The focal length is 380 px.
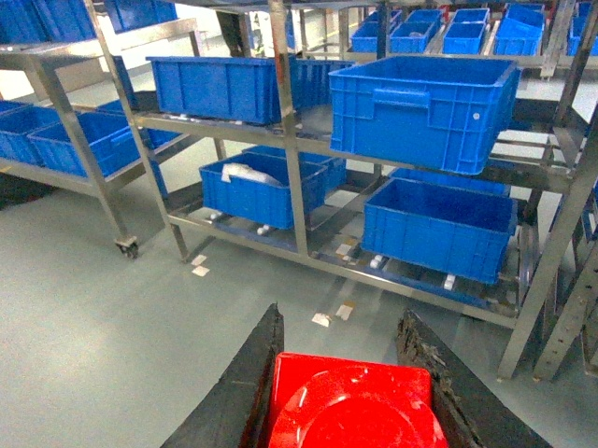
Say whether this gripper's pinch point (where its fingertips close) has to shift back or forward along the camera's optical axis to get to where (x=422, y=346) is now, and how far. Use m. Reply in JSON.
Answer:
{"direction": "back", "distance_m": 0.023}

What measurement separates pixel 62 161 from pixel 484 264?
1712 mm

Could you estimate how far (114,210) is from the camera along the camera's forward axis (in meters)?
1.60

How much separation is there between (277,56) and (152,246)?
123.9 centimetres

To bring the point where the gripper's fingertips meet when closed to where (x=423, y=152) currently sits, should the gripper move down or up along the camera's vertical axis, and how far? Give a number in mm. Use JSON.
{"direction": "up", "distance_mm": 182}

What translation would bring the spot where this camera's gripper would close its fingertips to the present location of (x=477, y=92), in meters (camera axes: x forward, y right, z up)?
(0.530, 0.285, 0.264)

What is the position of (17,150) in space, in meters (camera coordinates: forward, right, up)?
(1.751, -1.350, 0.394)

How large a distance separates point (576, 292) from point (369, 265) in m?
0.55

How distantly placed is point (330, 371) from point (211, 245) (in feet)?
5.75

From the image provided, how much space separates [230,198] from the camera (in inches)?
56.71

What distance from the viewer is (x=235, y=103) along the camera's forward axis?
110.2cm

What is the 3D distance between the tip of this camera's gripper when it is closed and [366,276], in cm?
106.9

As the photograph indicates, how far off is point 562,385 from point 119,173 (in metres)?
1.76

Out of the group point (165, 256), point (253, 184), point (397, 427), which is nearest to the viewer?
point (397, 427)

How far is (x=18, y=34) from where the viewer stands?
5.246 ft

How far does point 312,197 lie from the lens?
1.46m

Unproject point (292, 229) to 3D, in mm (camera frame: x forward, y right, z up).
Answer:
(1455, -46, 19)

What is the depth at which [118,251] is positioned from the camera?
5.895 feet

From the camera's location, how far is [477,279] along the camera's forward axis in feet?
3.56

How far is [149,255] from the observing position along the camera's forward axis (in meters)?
1.75

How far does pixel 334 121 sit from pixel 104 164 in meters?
1.16

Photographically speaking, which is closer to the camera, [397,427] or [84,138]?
[397,427]

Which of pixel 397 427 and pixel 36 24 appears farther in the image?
pixel 36 24

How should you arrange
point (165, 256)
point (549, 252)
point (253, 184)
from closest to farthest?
point (549, 252) < point (253, 184) < point (165, 256)

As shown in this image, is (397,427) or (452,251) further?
(452,251)

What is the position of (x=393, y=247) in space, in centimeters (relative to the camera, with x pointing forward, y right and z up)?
(118.2, 28.1, -4.4)

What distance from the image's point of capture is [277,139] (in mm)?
1015
